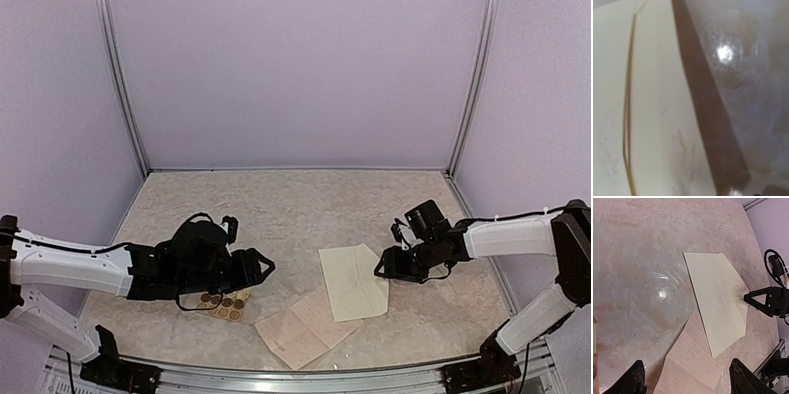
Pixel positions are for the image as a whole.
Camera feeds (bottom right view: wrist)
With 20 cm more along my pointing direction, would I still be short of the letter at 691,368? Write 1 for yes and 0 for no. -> 0
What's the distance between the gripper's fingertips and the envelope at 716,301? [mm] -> 234 mm
